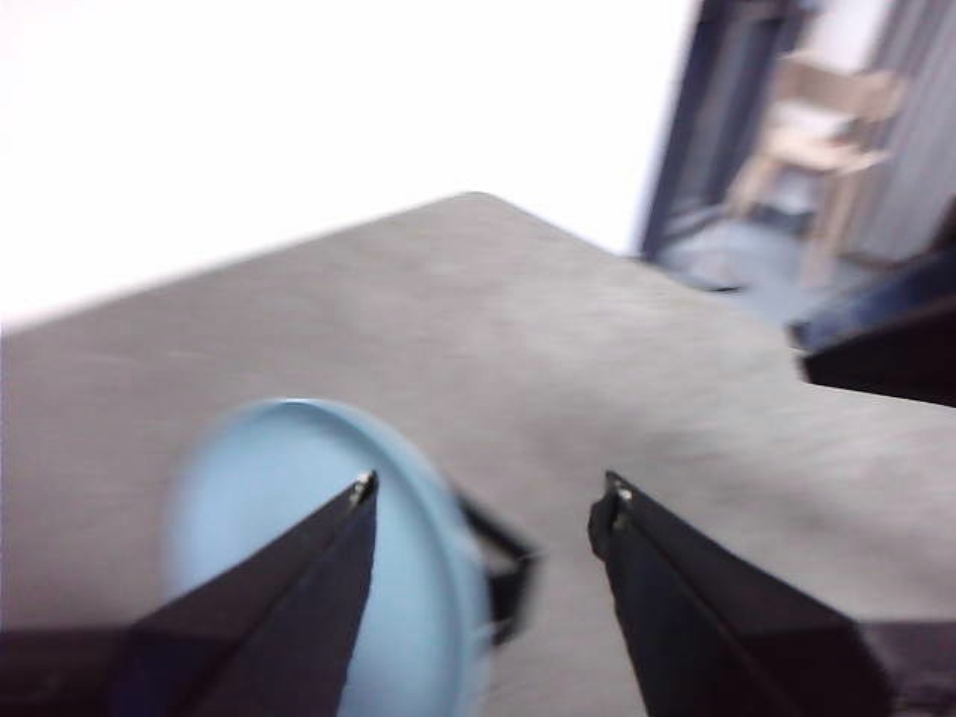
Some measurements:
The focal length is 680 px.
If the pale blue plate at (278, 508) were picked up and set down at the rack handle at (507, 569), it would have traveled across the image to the right.
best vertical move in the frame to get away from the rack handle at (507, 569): up
